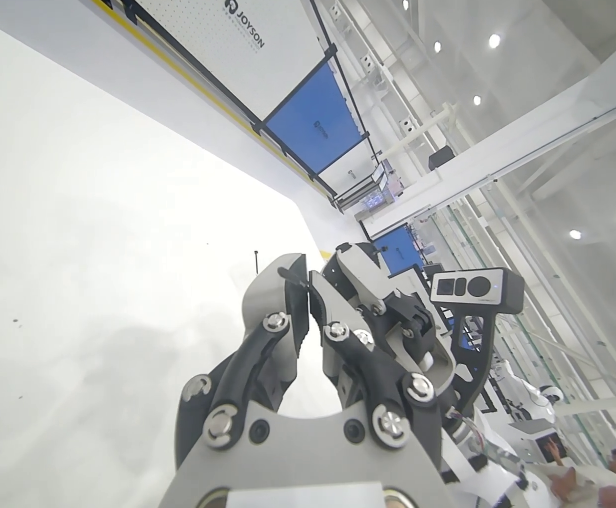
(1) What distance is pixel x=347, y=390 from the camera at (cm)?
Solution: 8.0
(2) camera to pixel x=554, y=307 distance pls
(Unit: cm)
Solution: 348.5
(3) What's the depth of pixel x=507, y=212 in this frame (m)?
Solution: 3.784
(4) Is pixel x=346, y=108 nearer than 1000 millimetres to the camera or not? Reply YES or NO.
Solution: NO
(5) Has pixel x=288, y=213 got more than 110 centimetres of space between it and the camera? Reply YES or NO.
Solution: NO
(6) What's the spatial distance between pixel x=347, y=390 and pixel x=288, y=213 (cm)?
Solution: 58.6
